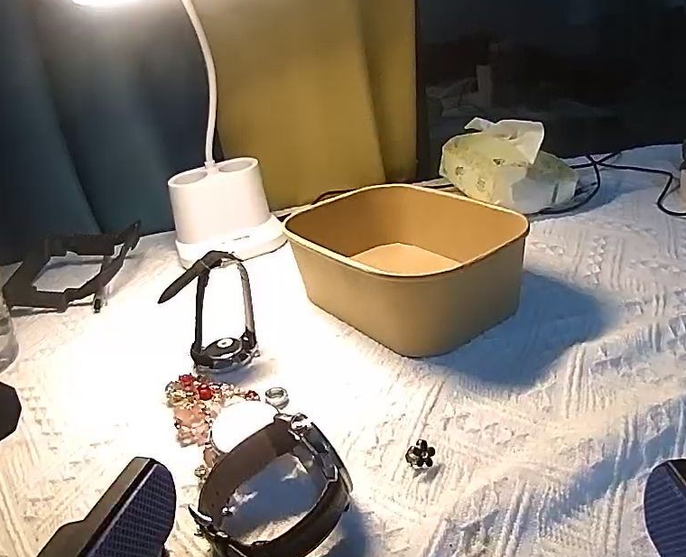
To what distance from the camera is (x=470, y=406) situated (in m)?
0.27

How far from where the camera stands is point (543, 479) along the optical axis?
211 mm

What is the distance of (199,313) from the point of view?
328 millimetres

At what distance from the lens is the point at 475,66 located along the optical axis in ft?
1.97

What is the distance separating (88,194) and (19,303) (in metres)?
0.17

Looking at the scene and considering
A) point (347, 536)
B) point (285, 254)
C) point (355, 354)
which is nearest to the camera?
point (347, 536)

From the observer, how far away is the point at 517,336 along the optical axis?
319 millimetres

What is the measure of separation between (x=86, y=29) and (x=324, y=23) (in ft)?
0.82

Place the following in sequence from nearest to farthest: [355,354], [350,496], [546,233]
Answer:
1. [350,496]
2. [355,354]
3. [546,233]

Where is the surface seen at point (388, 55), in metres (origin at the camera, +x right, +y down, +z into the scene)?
(0.043, -0.231, 0.543)

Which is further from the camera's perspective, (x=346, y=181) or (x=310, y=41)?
(x=346, y=181)

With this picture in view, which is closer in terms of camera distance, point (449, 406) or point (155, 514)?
point (155, 514)

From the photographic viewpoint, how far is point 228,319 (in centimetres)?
39.9

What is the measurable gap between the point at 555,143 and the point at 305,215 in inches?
15.15

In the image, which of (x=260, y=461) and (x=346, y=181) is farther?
(x=346, y=181)

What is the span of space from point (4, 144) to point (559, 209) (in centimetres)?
58.7

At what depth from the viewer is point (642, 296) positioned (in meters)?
0.33

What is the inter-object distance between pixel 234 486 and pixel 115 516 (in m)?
0.15

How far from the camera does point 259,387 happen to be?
0.32 meters

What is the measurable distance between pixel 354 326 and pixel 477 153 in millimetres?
233

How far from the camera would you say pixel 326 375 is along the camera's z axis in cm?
31.8

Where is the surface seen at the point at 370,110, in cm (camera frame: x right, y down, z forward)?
(2.6, -17.7, 56.8)

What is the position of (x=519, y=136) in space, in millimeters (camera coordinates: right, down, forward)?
(161, -134, 487)
